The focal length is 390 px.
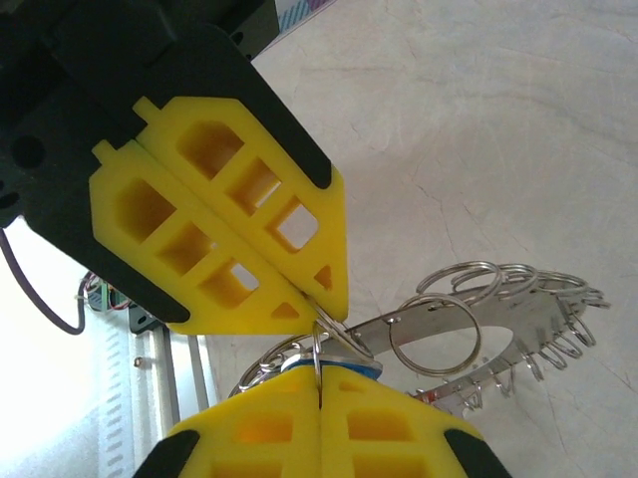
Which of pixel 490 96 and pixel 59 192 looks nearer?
pixel 59 192

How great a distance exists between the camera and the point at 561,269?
25.3 cm

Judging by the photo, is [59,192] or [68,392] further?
[68,392]

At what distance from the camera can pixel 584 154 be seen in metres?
0.282

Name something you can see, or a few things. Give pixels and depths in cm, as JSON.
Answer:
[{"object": "keys", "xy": [528, 309], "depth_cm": 14.3}]

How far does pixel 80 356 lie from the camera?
0.414 metres

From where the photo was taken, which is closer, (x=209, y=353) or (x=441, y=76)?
(x=209, y=353)

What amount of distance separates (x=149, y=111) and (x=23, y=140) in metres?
0.023

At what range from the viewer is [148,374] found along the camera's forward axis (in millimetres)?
361

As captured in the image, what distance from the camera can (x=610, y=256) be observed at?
24.5cm

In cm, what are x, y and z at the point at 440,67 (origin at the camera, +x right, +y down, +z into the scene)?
(12.4, -17.2, 38.5)

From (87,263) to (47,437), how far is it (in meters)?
0.419

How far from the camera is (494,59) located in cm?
36.0

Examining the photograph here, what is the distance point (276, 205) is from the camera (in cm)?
8.3

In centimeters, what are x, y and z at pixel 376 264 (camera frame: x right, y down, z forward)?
(5.0, 1.9, 31.4)

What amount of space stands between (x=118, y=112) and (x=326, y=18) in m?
0.524

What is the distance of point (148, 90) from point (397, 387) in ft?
0.808

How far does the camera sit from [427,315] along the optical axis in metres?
0.117
